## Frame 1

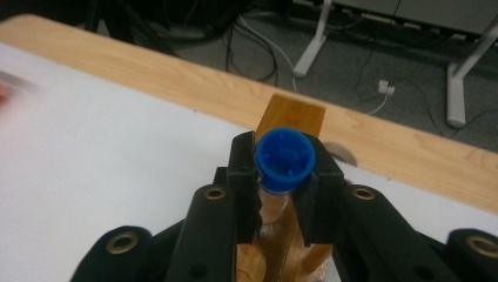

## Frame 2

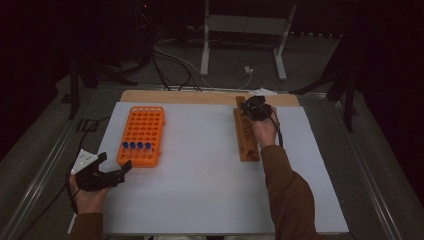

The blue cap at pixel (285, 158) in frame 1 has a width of 1.8 cm.
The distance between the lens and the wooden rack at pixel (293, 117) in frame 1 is 15.5 cm.
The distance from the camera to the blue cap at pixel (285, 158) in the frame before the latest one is 8.6 cm.
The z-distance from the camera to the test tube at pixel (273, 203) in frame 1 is 8.5 cm.
